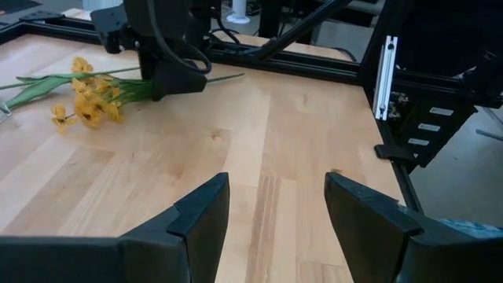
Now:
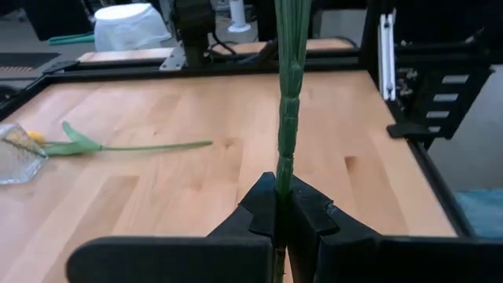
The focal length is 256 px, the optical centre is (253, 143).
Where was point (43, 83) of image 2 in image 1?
[18, 31]
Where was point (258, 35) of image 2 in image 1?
[258, 30]
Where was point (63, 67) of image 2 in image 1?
[44, 17]
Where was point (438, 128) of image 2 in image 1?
[416, 155]
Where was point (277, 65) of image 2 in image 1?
[276, 64]
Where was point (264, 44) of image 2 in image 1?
[267, 40]
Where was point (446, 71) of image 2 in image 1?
[434, 103]
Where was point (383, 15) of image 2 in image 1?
[388, 36]
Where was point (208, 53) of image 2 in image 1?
[208, 36]
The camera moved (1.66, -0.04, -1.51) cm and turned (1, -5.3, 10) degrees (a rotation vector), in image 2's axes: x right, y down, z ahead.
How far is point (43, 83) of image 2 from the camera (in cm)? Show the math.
Match in image 1: (18, 31)
Lens distortion: small
Corrected for the turn = (18, 31) rotated by (-1, 5.3, -10) degrees = (46, 82)
Disparity in x = 46 - 43 = 3 px, too small to triangulate
Depth ≈ 59.1 cm
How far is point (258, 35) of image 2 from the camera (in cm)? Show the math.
Match in image 1: (258, 30)
Lens distortion: small
Corrected for the turn = (258, 30) rotated by (-1, 5.3, -10) degrees = (262, 34)
Disparity in x = 262 - 258 = 4 px, too small to triangulate
Depth ≈ 97.6 cm
